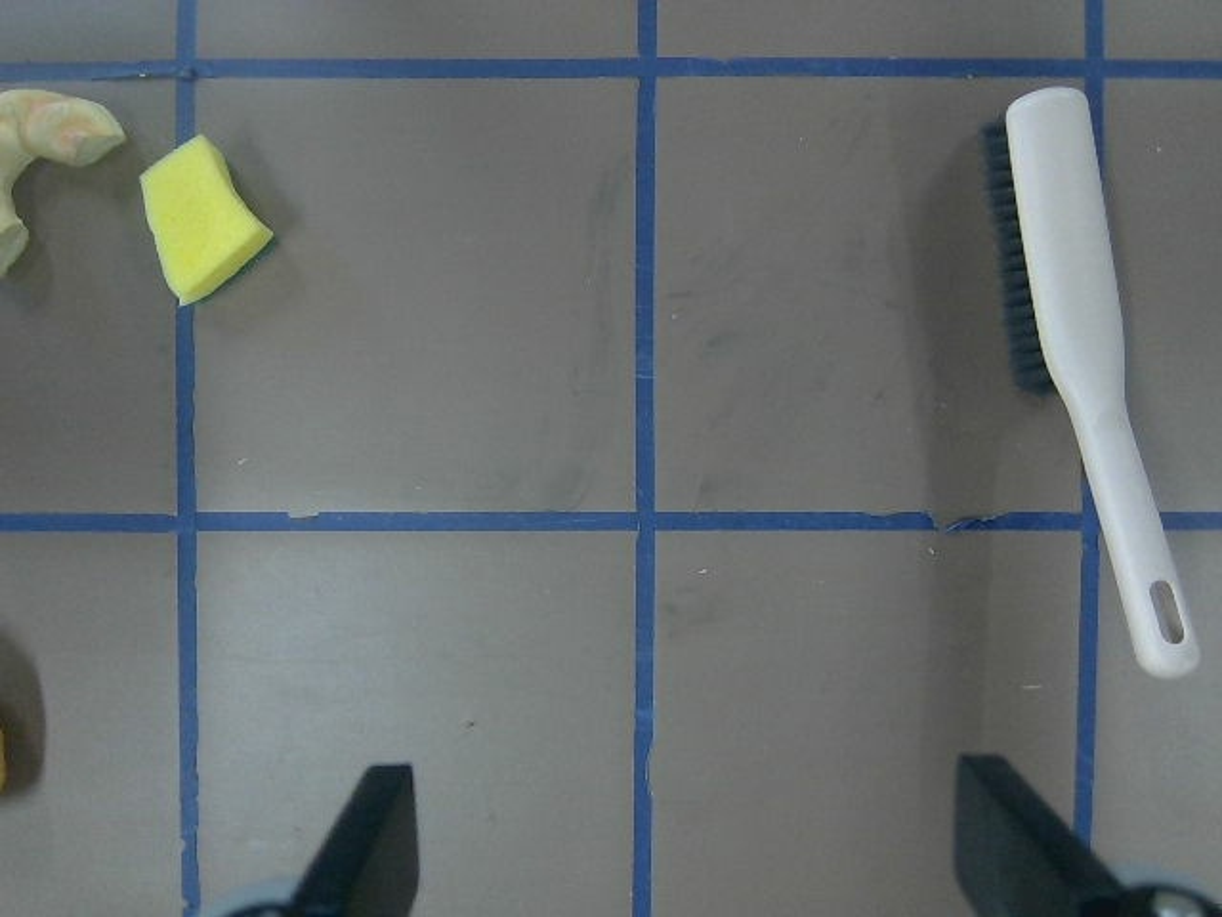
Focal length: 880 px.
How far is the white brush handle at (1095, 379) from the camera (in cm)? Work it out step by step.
Real size ≈ 27.1 cm
Edge pixels: (1037, 93), (1156, 675)
Apparent size = √((1156 − 1037)² + (675 − 93)²) = 594 px
Distance = focal length × real size / apparent size = 880 × 27.1 / 594 = 40.1 cm
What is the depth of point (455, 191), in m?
0.47
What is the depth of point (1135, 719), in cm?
47.5
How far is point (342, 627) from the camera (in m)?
0.47
